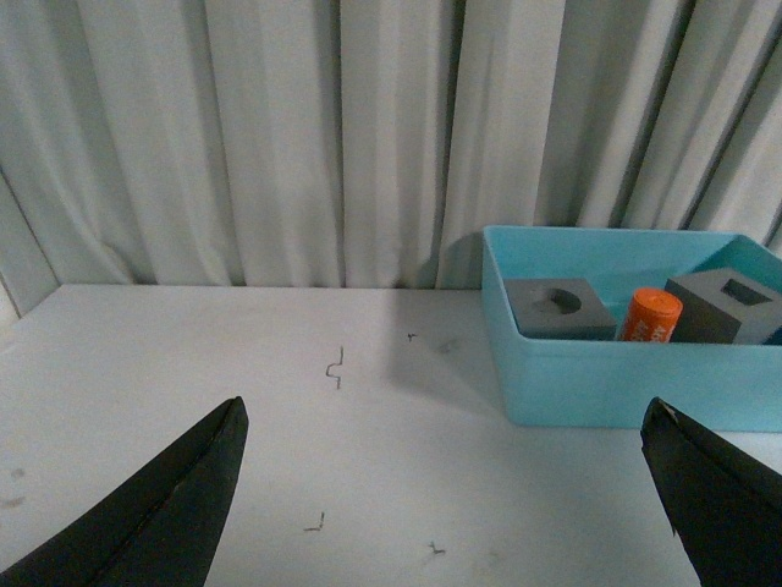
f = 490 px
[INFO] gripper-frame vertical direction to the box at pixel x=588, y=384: down
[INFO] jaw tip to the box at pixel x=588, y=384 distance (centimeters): 35.3
